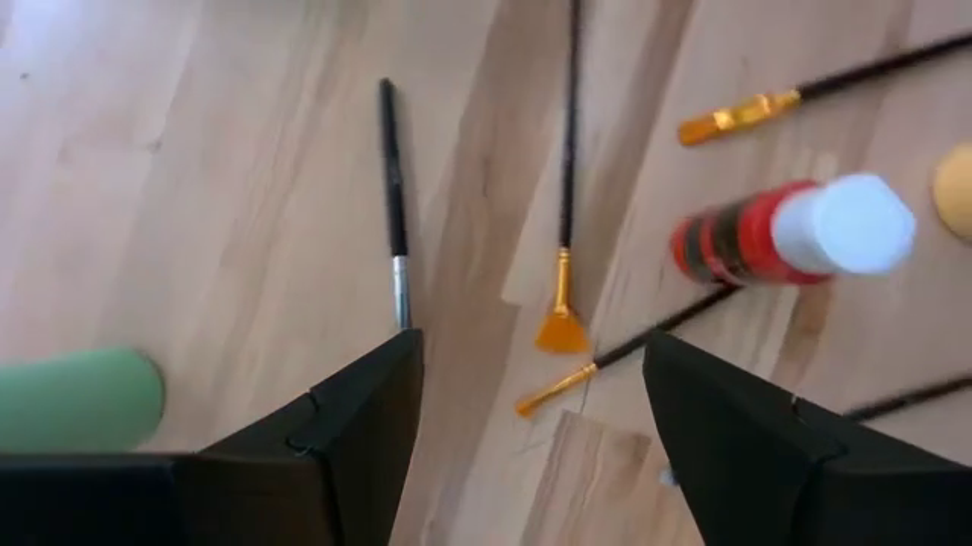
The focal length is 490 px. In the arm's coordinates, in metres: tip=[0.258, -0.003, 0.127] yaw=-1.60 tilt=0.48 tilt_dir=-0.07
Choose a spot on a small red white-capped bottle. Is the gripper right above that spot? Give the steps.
Small red white-capped bottle: at (811, 229)
Where the gripper would land: (506, 352)
Error right in the picture: about 0.081 m
Error up in the picture: about 0.035 m
Picture right, in the arm's axes = (cos(yaw), sin(yaw)) = (cos(-1.60), sin(-1.60)) = (-0.029, -1.000)
Picture up, in the arm's axes = (-sin(yaw), cos(yaw)) = (1.000, -0.029)
Move = error right * picture right + error up * picture up = 0.081 * (-0.029, -1.000) + 0.035 * (1.000, -0.029) = (0.033, -0.082) m
Target = tip + move = (0.258, -0.003) + (0.033, -0.082) = (0.291, -0.085) m
Distance to move = sqrt(0.033^2 + (-0.082)^2) = 0.088 m
Lined up (within 0.02 m)? 0.088 >= 0.02, so no
